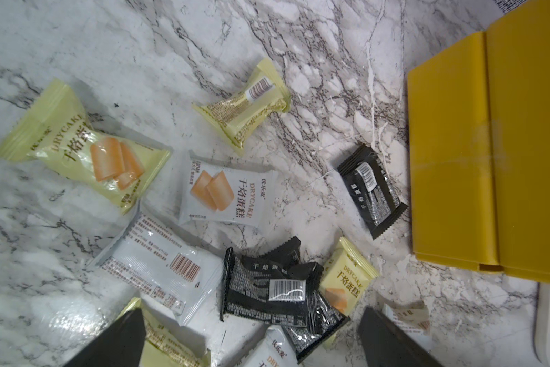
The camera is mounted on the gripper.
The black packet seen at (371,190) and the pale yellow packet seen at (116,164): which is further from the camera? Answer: The black packet is deeper.
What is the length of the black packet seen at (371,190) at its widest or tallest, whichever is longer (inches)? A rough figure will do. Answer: Around 3 inches, longest side.
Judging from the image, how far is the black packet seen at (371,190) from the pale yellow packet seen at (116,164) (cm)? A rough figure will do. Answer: Around 22 centimetres, point to point.
